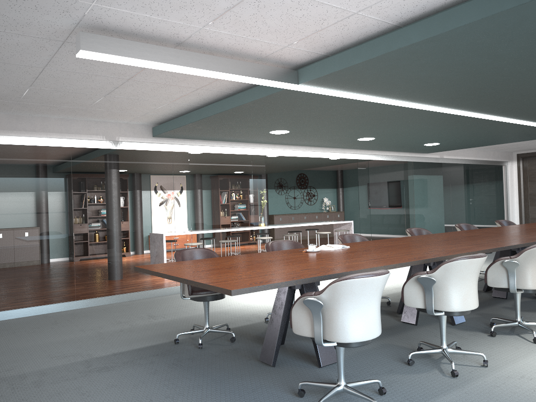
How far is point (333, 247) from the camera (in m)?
4.22
